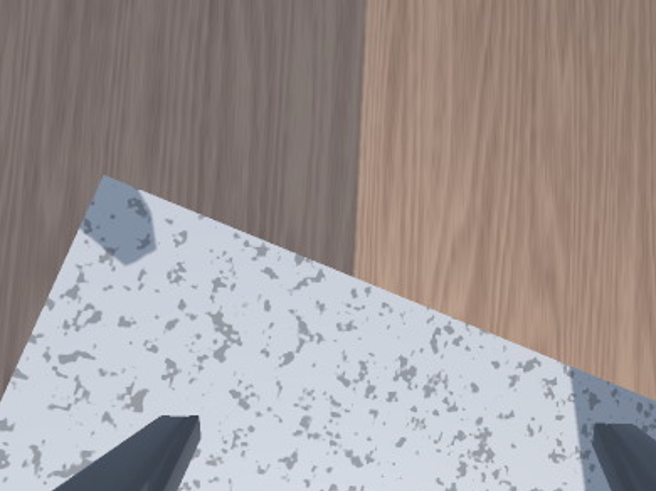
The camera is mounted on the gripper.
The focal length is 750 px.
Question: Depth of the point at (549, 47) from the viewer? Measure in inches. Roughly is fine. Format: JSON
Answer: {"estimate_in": 51}

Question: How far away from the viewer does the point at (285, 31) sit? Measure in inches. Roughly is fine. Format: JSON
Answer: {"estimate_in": 46}

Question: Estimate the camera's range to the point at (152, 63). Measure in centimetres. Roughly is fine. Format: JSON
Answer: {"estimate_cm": 111}

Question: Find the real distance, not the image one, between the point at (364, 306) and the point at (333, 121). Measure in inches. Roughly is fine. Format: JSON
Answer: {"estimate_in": 40}

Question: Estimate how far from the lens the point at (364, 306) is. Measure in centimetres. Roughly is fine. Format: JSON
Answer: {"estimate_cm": 18}

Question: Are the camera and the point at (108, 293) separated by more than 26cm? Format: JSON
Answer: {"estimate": false}

